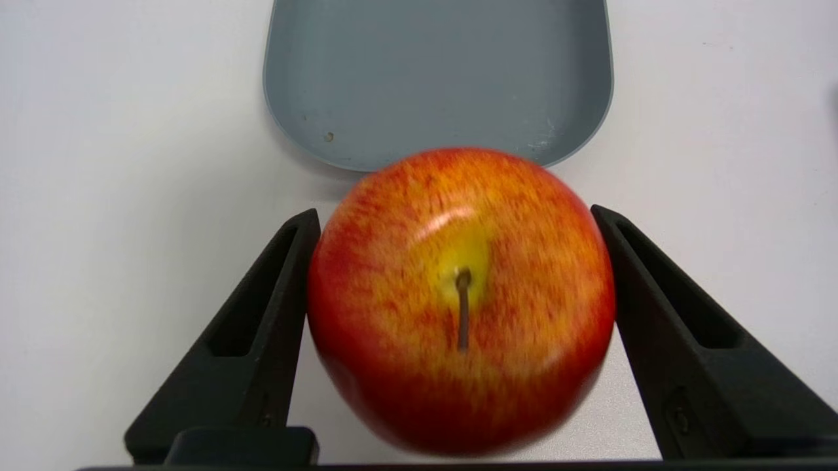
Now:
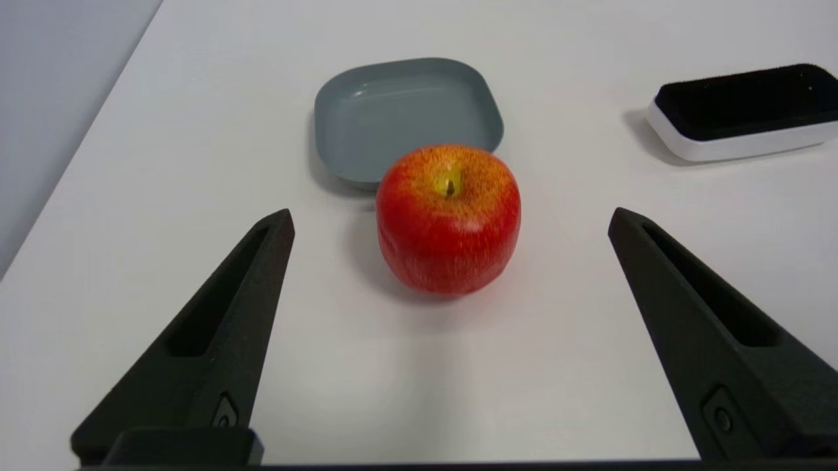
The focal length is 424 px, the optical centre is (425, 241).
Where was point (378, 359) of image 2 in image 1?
out of view
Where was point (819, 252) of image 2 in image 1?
out of view
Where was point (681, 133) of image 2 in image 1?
out of view
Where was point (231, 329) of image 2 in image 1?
on the gripper
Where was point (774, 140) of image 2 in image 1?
out of view
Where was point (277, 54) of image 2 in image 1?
out of view
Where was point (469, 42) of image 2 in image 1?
out of view
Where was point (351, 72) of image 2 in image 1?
out of view
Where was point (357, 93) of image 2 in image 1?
out of view
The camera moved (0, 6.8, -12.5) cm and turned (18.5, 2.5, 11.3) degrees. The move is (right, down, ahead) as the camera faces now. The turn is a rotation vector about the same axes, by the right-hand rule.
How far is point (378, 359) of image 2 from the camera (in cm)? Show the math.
Same point in image 1: out of view, so can't triangulate
Depth by eye ≈ 22.9 cm
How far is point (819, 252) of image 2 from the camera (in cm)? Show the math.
Same point in image 1: out of view, so can't triangulate
Depth by eye ≈ 25.4 cm
